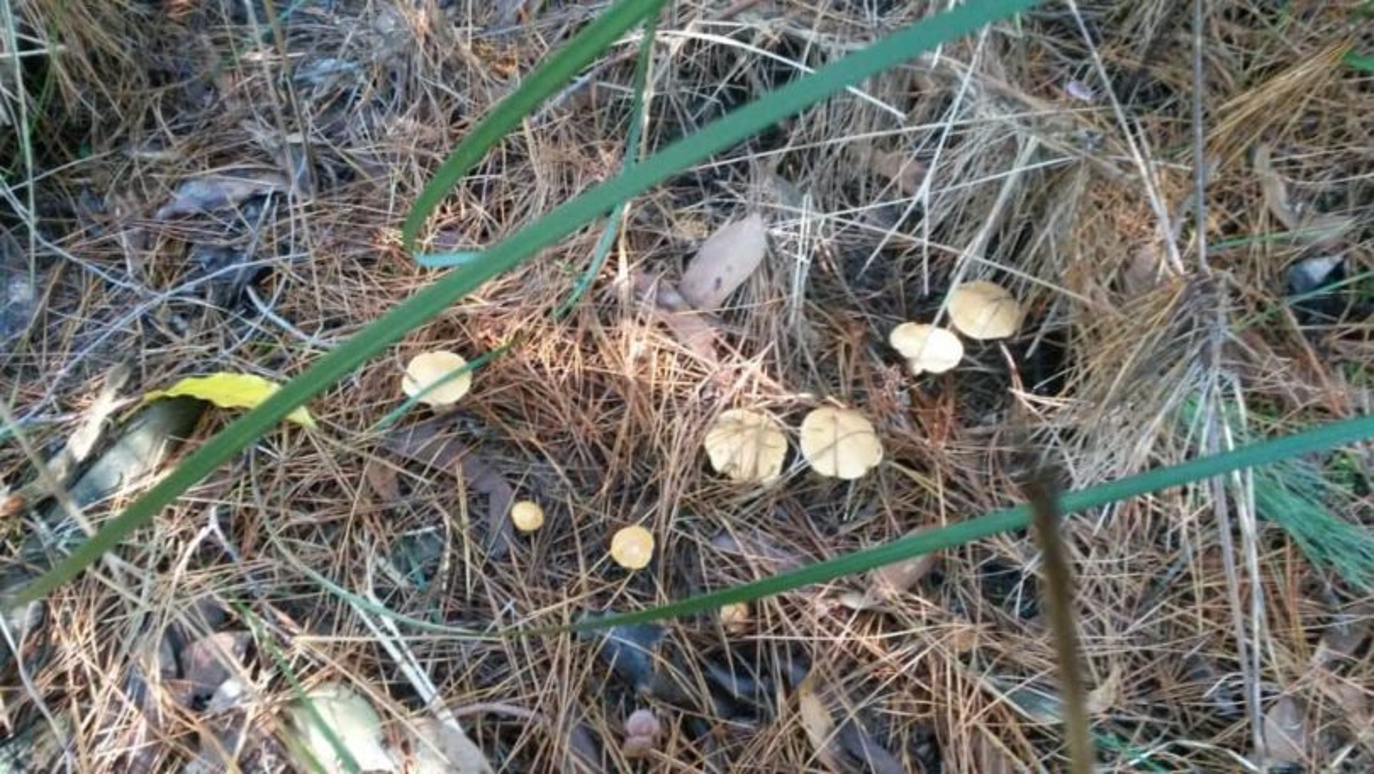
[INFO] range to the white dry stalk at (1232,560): 73.6 centimeters
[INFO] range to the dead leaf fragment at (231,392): 78.3 centimeters
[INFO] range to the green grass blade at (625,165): 84.9 centimeters
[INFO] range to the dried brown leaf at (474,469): 79.1 centimeters
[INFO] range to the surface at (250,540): 77.0 centimeters
